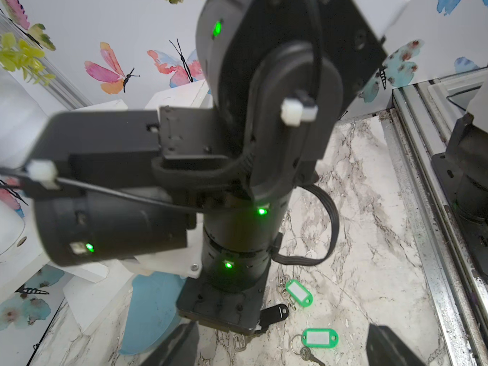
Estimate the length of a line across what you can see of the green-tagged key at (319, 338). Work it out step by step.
Real span ≈ 4.8 cm
Edge pixels: (301, 338), (338, 338)
Span in the image = 338 - 301 = 37 px
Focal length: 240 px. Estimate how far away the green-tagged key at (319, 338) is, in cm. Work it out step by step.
Depth = focal length × real span / span in the image = 240 × 4.8 / 37 = 31.1 cm
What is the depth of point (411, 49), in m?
0.49
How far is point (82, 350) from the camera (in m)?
0.42
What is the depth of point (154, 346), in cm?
38.3
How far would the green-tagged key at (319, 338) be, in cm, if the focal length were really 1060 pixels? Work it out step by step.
Depth = focal length × real span / span in the image = 1060 × 4.8 / 37 = 137.5 cm
